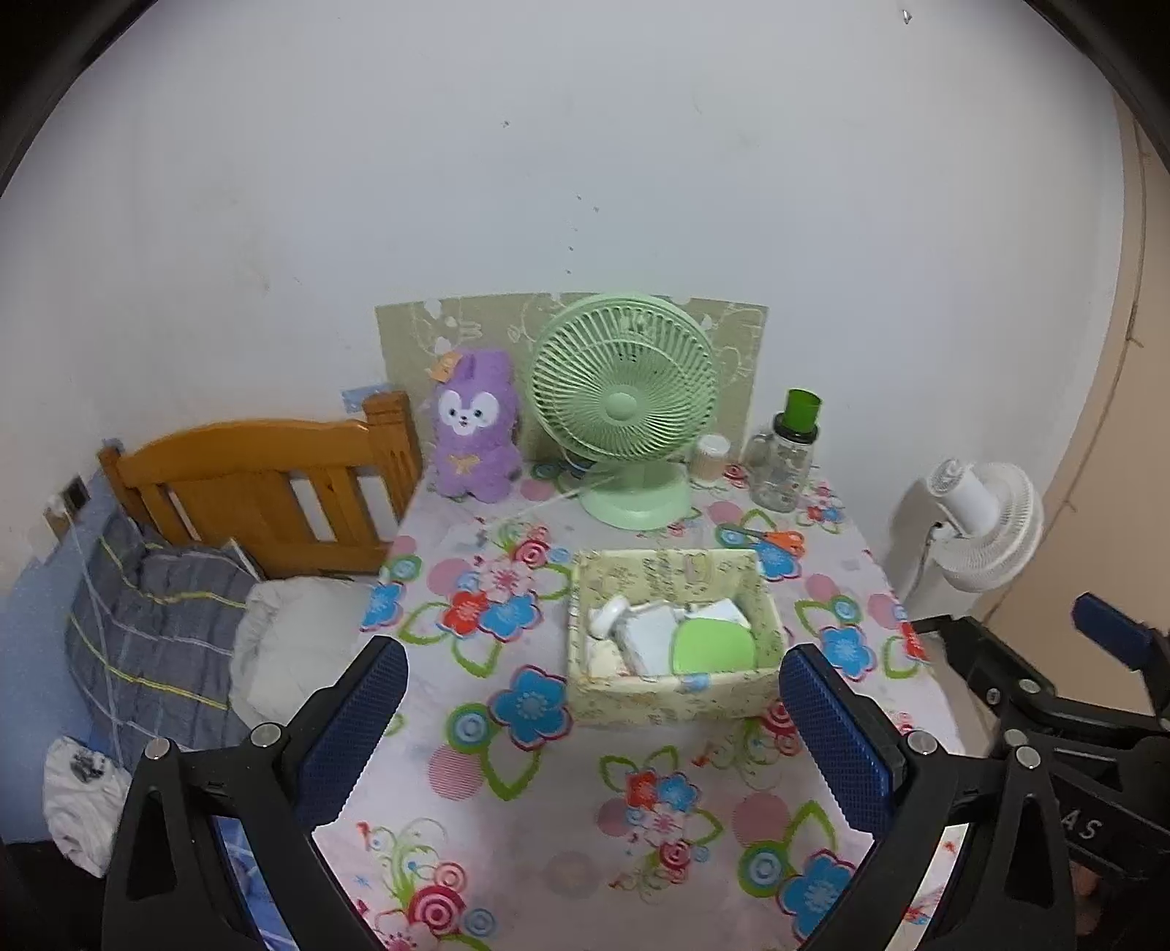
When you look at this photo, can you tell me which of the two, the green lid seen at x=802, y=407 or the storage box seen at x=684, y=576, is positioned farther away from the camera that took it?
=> The green lid
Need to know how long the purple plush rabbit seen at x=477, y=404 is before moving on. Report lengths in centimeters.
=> 22.9 centimeters
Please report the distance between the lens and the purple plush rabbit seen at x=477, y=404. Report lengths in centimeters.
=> 61.9 centimeters
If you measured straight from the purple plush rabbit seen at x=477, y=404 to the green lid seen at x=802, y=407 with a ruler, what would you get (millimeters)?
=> 461 millimeters
